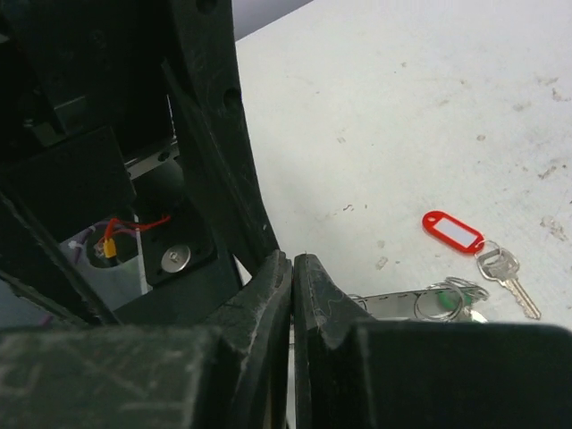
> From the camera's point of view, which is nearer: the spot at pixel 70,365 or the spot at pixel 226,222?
spot at pixel 70,365
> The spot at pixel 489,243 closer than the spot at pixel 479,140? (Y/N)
Y
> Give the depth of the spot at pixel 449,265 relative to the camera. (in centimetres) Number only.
27.7
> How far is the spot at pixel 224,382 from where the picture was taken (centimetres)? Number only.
4.7
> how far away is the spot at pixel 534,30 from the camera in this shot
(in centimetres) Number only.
38.0
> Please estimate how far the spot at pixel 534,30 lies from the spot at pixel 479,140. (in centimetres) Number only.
15.8
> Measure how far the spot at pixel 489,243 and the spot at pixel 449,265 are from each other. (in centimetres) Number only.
3.4
